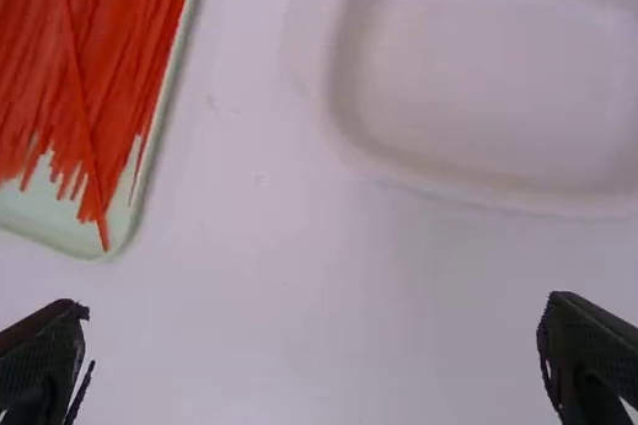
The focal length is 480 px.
From the tips of the fingers, how far forward along the approach axis is the white dish at (513, 74)? About 0.203 metres.
Quick one: is the white dish at (513, 74) leftward of the tool tip? Answer yes or no. No.
